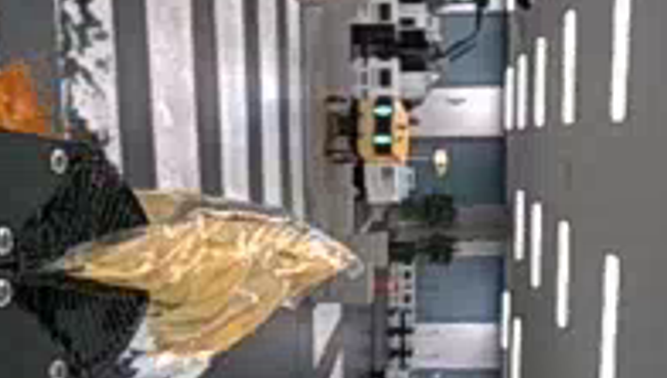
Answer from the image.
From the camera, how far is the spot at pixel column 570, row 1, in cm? About 812.4 centimeters
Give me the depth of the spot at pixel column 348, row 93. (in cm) About 853.3 centimeters
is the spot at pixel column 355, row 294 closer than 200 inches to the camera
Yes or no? No
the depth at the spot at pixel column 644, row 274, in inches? About 203.6 inches
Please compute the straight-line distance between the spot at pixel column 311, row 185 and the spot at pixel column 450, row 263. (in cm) About 738.7 centimeters
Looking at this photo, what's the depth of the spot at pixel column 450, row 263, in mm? About 13452 millimeters
